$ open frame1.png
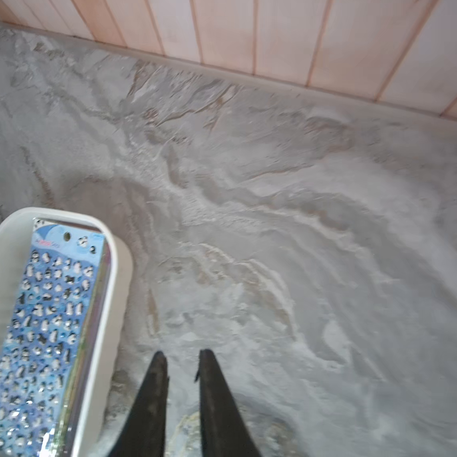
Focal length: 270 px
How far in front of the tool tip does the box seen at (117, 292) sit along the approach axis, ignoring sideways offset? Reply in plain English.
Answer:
Something like 0.149 m.
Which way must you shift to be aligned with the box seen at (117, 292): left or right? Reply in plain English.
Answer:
Left for the box seen at (117, 292).
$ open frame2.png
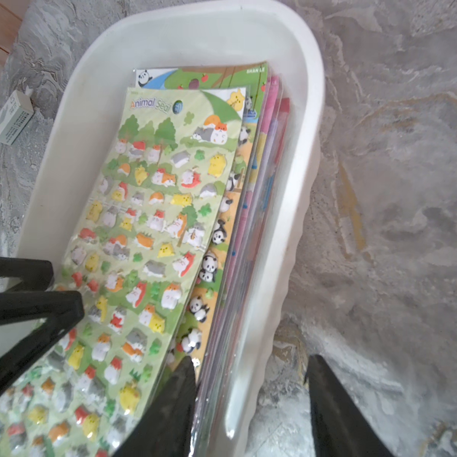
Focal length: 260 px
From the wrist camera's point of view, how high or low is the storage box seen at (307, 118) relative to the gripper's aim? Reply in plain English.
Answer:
The storage box seen at (307, 118) is 0.078 m up.
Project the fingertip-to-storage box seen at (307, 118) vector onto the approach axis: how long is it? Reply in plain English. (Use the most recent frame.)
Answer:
Around 0.044 m forward.
